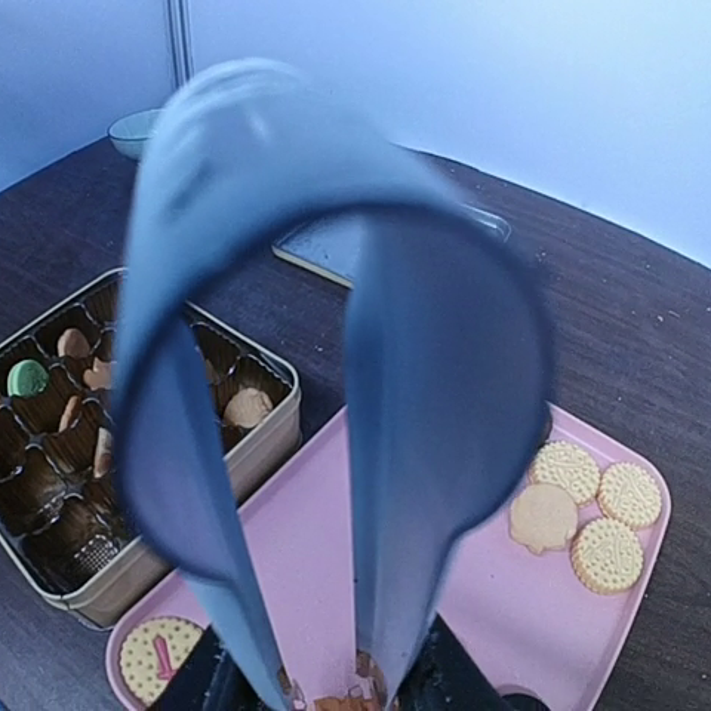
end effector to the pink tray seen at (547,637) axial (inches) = 3.1
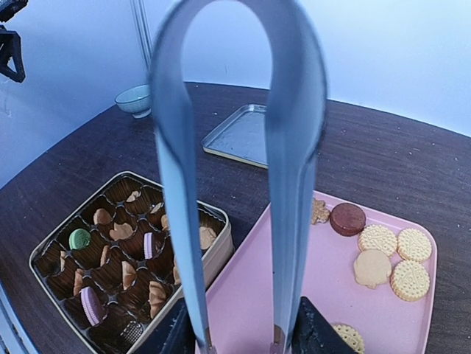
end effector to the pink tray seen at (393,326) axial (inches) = 1.7
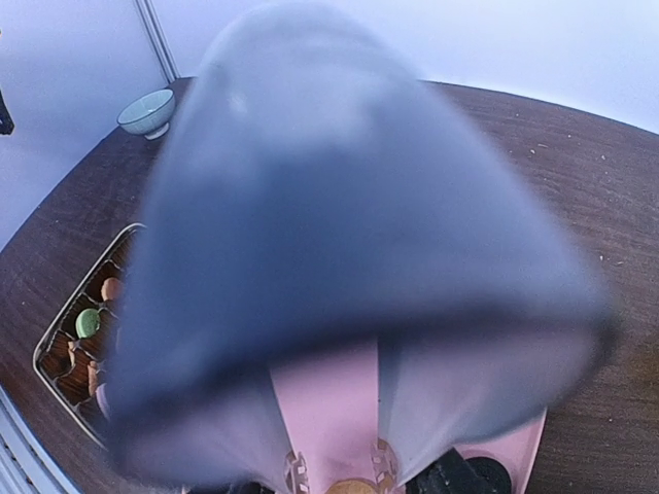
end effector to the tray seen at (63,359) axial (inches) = 4.8
